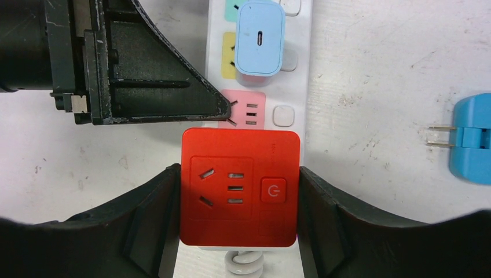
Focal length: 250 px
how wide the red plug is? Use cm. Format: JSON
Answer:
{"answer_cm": 5.7}
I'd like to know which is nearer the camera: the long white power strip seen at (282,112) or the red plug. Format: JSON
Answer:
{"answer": "red plug"}
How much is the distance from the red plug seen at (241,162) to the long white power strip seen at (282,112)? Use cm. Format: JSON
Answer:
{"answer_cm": 7.4}
